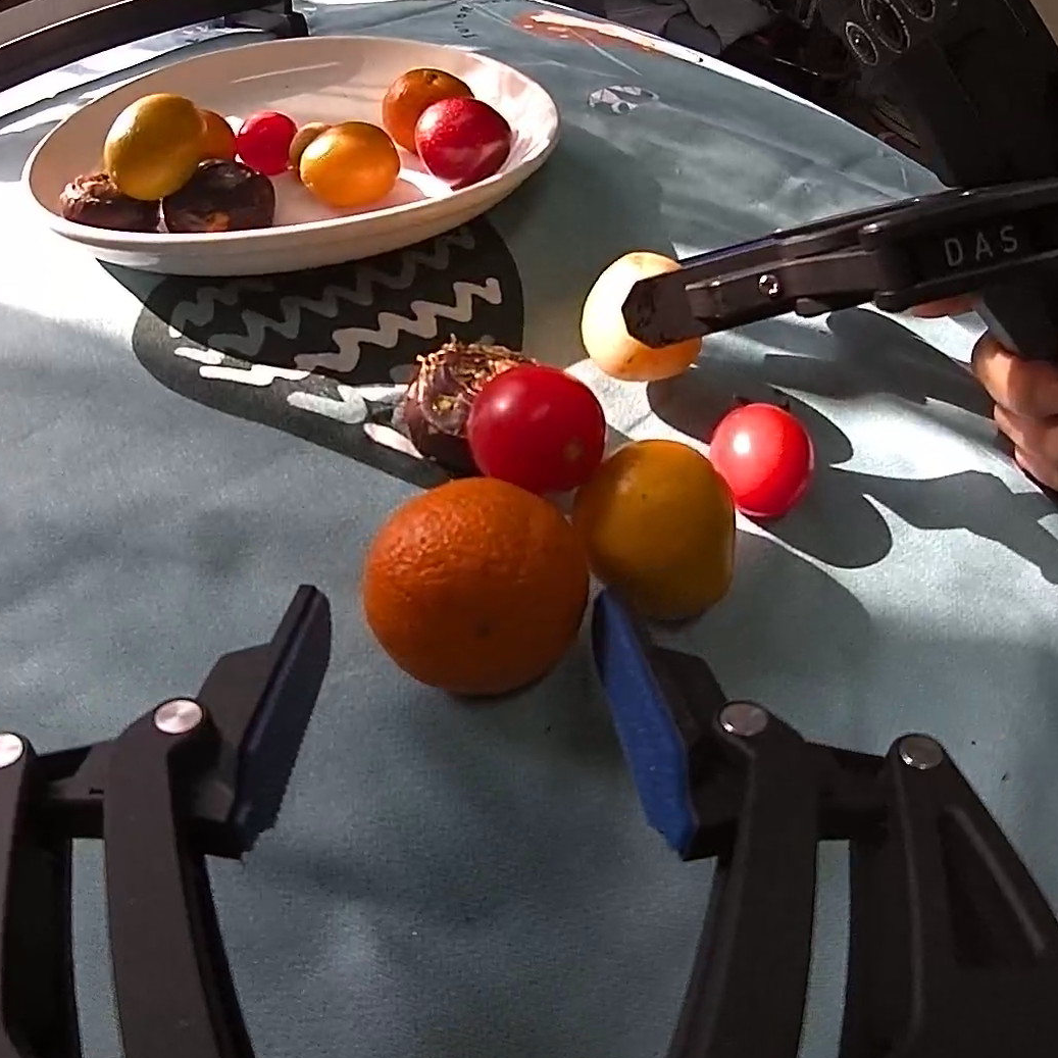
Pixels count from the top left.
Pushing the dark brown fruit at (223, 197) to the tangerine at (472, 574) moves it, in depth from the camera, closer
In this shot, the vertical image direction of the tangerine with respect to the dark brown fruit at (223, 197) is down.
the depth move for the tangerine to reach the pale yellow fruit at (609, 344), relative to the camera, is farther
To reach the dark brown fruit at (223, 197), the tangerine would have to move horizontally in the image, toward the left.
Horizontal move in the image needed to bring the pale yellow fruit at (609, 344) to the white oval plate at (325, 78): left.
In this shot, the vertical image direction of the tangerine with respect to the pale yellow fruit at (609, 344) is down.
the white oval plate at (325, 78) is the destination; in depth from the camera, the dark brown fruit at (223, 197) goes farther
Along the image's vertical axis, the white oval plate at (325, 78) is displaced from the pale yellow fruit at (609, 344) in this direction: up.
